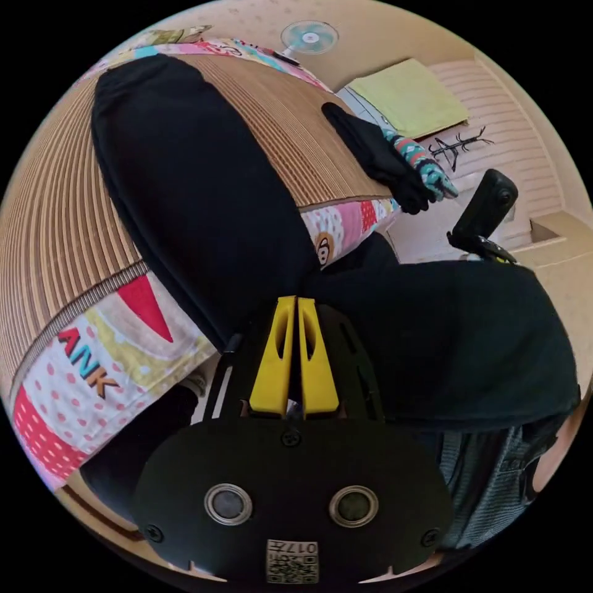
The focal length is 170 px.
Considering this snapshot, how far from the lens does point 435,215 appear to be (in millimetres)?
1896

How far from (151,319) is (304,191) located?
0.958 ft

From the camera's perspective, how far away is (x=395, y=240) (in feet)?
8.371

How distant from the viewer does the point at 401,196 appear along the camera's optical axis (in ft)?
2.275

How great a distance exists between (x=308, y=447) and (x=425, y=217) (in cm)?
301.7

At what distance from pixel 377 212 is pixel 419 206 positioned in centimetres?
52.4

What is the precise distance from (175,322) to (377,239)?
0.571 metres

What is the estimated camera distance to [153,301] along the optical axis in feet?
0.406

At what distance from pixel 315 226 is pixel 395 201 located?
0.732 m

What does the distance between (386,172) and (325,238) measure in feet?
1.978

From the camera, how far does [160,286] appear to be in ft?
0.420

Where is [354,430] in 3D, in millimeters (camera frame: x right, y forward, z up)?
(18, 47, -42)

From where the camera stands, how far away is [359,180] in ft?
1.510

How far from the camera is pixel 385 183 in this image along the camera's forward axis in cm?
64.6

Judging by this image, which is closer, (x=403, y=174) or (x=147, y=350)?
(x=147, y=350)

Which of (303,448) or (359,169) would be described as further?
(359,169)

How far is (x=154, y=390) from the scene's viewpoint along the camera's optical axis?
0.438 ft

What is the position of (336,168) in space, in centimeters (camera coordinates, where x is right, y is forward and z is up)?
(9.7, 37.6, 35.3)

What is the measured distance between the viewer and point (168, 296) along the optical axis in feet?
0.437

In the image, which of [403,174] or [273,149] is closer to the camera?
[273,149]

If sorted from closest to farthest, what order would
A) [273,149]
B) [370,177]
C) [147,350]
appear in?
[147,350] → [273,149] → [370,177]

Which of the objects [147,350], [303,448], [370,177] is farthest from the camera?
[370,177]

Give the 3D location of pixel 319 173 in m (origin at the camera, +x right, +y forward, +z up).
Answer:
(0.043, 0.316, 0.278)
